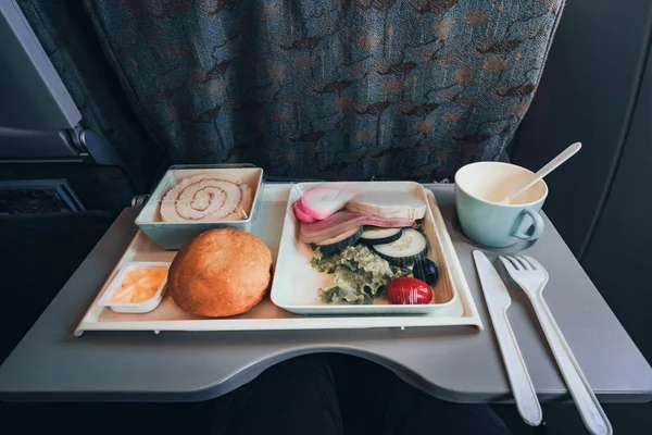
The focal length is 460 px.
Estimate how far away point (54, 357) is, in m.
0.348
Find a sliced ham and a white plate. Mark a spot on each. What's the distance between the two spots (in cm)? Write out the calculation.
Sliced ham: pixel (346, 225), depth ≈ 41.6 cm
White plate: pixel (309, 280), depth ≈ 39.3 cm
Offset across the image ≈ 5.6 cm
Depth offset = 41.6 - 39.3 = 2.3 cm
Straight-line distance = sqrt(offset across the image^2 + depth offset^2) = sqrt(5.6^2 + 2.3^2) = 6.1 cm
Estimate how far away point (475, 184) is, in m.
0.444
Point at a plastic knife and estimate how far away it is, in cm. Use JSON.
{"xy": [508, 342], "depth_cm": 34.2}
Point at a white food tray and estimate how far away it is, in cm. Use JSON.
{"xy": [267, 309], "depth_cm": 37.1}
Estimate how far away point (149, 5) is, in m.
0.409
